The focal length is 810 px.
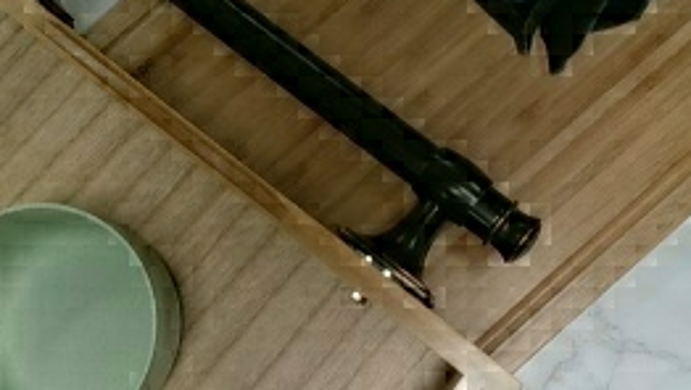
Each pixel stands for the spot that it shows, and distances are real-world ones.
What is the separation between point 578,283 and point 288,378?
0.508 feet

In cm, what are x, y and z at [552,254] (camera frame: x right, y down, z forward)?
(10.7, 3.1, 41.6)

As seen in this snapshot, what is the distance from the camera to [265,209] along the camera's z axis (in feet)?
1.098

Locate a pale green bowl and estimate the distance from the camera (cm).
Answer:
[38, 328], 41.9 cm

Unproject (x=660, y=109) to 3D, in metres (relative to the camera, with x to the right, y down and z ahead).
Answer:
(0.165, -0.045, 0.421)

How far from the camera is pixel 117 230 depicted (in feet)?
1.231

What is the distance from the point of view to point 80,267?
421 millimetres

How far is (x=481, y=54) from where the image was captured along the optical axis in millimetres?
437

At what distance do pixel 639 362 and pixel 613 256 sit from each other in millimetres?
57

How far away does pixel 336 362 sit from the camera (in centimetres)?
40.6

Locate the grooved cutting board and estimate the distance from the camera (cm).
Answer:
[658,111], 42.1 cm

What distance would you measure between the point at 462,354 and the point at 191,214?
173mm

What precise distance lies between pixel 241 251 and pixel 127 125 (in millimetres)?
91

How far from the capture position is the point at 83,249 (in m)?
0.421

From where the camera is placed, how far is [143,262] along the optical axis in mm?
366

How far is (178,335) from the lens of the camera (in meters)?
0.397

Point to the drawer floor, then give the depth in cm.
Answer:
[275, 388], 40.7 cm
